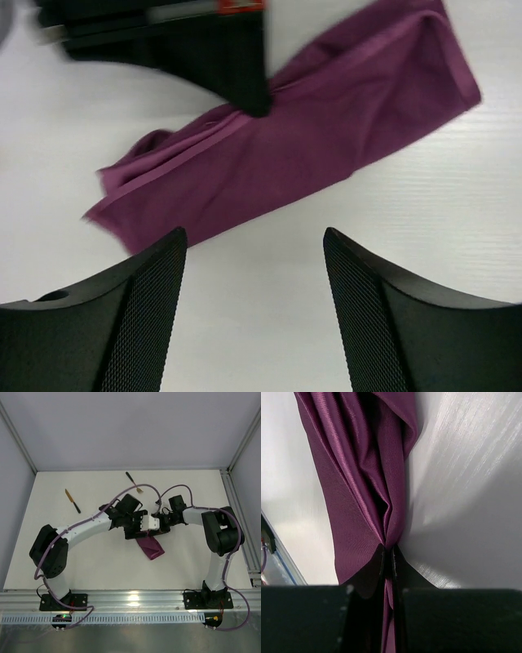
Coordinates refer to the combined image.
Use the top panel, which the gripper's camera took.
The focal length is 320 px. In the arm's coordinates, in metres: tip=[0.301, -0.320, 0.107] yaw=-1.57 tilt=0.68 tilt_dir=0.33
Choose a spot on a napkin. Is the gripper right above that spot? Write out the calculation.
Napkin: at (285, 155)
Spot straight below the gripper: (285, 197)
Offset right in the picture ~ 0.001 m
Offset up in the picture ~ 0.030 m
Picture right, in the arm's axes = (cos(yaw), sin(yaw)) = (cos(-1.57), sin(-1.57)) = (0.001, -1.000)
Picture up, in the arm's axes = (-sin(yaw), cos(yaw)) = (1.000, 0.001)
Move = offset right * picture right + offset up * picture up = 0.001 * (0.001, -1.000) + 0.030 * (1.000, 0.001) = (0.030, -0.001) m
Target = tip + move = (0.301, -0.320) + (0.030, -0.001) = (0.331, -0.321) m
Length of the move = sqrt(0.030**2 + (-0.001)**2) = 0.030 m
Lined up (within 0.02 m)? 0.030 >= 0.02, so no
